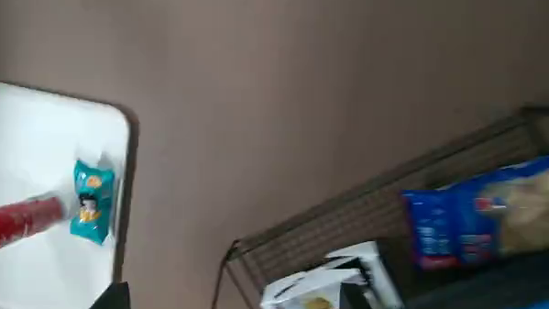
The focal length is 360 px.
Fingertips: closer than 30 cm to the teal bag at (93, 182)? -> No.
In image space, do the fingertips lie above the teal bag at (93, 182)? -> No.
